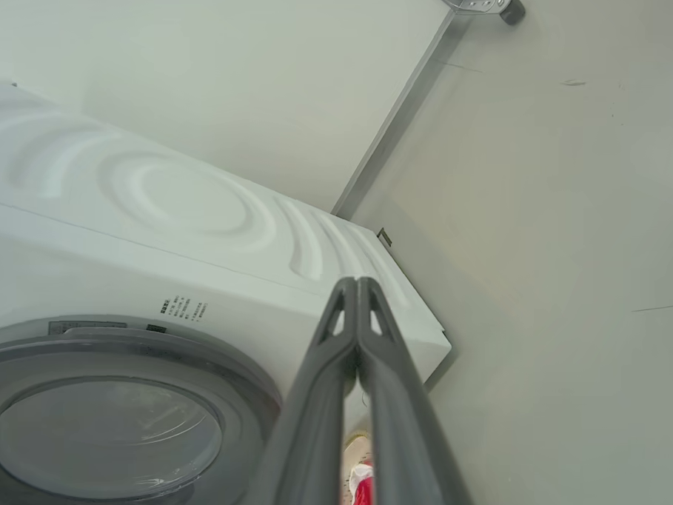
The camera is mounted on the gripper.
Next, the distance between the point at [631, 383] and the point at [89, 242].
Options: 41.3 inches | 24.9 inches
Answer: 24.9 inches
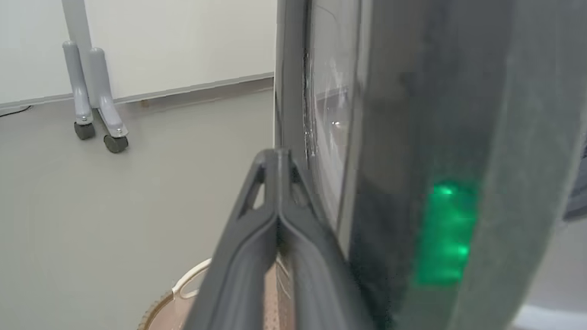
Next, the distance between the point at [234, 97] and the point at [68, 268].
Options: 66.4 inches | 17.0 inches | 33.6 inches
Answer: 33.6 inches
